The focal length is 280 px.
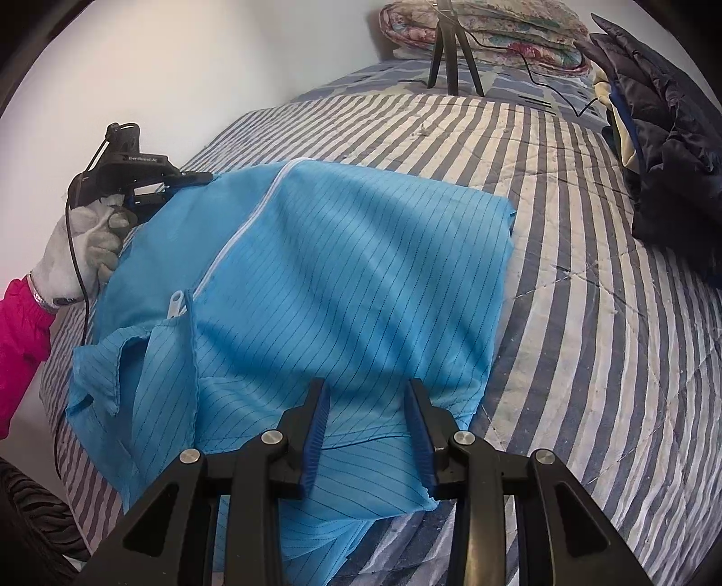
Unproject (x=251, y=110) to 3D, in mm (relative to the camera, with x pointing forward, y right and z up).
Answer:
(483, -260, 483)

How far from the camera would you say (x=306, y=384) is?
11.5 centimetres

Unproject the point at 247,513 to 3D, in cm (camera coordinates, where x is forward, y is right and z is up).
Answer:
(4.7, -2.6, -4.5)

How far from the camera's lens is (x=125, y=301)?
15.3 cm

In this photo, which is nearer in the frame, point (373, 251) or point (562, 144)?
point (373, 251)

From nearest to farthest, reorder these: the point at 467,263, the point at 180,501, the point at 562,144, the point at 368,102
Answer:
the point at 180,501
the point at 467,263
the point at 562,144
the point at 368,102

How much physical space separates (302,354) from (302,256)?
0.052 metres

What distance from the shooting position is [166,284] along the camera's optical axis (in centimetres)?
15.5

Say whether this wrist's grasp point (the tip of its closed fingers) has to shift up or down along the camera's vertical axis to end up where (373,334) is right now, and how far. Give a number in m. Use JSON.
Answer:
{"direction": "up", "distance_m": 0.029}

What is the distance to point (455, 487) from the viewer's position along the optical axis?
0.064m

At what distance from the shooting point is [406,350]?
0.112 m

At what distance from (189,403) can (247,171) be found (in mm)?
178

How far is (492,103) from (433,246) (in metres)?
0.337

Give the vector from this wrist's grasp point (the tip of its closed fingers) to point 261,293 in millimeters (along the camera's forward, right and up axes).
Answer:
(7, -53, 48)

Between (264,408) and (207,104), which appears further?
(207,104)

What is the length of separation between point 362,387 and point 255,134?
1.504ft

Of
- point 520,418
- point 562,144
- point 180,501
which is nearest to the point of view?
point 180,501

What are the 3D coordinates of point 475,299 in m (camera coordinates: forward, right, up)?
(0.116, 0.050, 0.007)

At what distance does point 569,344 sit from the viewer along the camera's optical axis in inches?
4.32

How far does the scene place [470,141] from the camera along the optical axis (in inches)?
8.96

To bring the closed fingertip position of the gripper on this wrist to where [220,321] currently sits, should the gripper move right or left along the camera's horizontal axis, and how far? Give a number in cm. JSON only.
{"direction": "left", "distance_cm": 7.3}

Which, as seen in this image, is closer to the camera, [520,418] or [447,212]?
[520,418]

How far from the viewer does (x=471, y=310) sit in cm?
11.5

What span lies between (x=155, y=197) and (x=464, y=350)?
365 millimetres

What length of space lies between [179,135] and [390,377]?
1.977ft

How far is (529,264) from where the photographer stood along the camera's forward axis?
0.456 ft

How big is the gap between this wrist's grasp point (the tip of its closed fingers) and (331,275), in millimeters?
58
